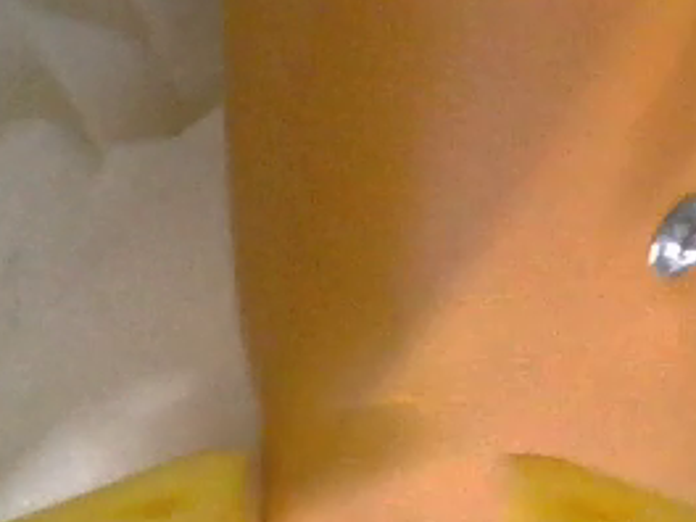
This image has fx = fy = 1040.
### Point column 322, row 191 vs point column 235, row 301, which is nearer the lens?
Point column 322, row 191.

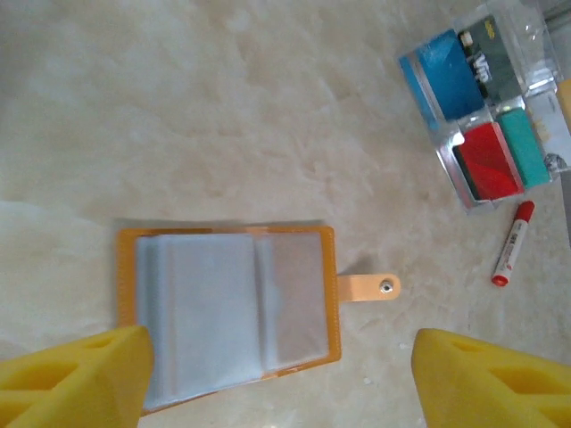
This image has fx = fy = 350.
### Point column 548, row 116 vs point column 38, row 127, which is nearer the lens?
Point column 38, row 127.

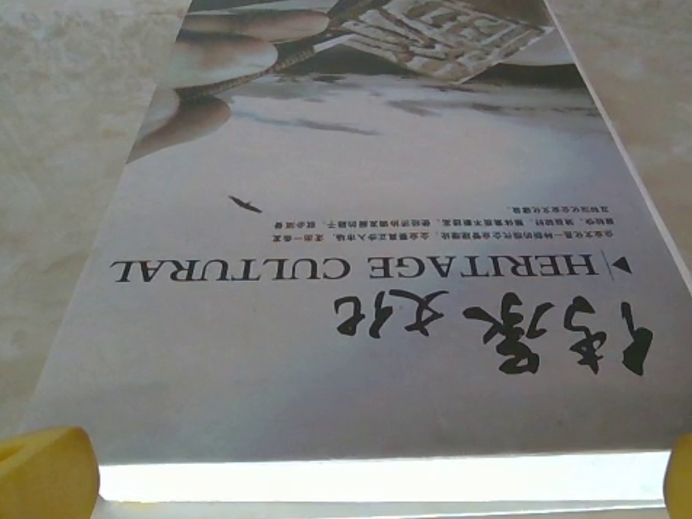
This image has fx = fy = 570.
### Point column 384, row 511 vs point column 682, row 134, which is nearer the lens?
Point column 384, row 511.

